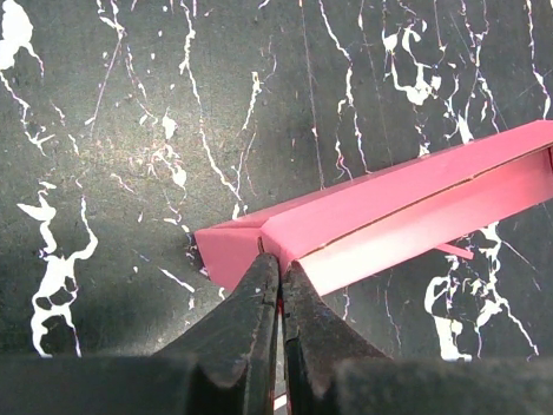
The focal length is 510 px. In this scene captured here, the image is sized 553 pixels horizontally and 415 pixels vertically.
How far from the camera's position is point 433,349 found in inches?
10.59

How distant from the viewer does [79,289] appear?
0.677 feet

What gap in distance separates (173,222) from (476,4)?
0.209 m

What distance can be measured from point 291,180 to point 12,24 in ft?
0.432

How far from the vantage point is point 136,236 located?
21.5 centimetres

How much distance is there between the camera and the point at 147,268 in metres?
0.216

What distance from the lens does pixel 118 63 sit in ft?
0.701

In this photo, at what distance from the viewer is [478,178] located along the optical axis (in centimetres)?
17.6

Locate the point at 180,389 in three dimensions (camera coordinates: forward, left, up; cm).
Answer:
(3.5, 0.7, -1.2)

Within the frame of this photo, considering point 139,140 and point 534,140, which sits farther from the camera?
point 139,140

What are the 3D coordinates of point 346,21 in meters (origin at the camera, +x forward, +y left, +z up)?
(0.254, -0.035, 0.093)

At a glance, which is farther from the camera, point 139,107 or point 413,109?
point 413,109

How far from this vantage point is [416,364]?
3.3 centimetres

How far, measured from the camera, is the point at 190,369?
37mm

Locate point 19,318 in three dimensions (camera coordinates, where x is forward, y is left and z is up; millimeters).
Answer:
(198, 99, -43)

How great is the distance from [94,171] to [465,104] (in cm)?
19.7

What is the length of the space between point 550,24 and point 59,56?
0.912 feet

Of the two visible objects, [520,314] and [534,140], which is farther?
[520,314]

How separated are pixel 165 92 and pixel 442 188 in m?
0.125

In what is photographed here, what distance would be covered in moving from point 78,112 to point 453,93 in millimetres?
192

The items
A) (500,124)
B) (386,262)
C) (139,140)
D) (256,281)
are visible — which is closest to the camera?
(256,281)

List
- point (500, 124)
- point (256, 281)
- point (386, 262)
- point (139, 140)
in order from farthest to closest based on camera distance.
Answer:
point (500, 124) > point (139, 140) > point (386, 262) > point (256, 281)

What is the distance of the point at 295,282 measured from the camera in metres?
0.121
